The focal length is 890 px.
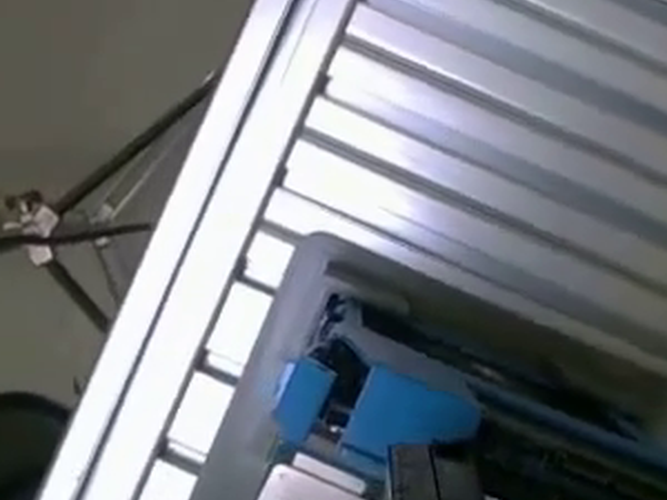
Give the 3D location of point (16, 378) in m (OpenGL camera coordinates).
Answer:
(-0.416, -0.169, -1.175)

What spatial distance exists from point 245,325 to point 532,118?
0.455 feet

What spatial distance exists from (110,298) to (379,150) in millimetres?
873

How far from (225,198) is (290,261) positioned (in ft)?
0.117

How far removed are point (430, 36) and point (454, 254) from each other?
0.086m

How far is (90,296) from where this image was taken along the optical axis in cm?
115.7

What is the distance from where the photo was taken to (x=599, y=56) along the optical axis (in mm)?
338

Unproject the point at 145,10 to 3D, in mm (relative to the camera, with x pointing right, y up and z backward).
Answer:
(-247, 316, -1150)

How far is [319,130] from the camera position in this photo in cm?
34.5

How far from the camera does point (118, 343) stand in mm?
350

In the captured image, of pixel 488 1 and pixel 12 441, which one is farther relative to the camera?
pixel 12 441

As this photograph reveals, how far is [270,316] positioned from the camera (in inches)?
13.30

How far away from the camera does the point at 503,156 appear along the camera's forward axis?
34.2cm

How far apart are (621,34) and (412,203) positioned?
0.344 feet

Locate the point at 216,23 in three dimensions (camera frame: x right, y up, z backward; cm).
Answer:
(-15.3, 29.8, -114.8)

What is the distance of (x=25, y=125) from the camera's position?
3.811 feet

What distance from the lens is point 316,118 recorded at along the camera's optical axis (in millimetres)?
345

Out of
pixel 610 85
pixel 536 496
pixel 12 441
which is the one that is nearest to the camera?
pixel 536 496

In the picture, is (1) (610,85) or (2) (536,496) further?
(1) (610,85)

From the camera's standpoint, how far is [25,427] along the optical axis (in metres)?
1.130

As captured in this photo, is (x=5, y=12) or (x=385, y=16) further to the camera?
(x=5, y=12)

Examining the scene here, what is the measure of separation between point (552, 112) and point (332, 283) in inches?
4.27

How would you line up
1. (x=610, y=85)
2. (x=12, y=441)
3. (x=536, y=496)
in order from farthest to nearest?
(x=12, y=441)
(x=610, y=85)
(x=536, y=496)
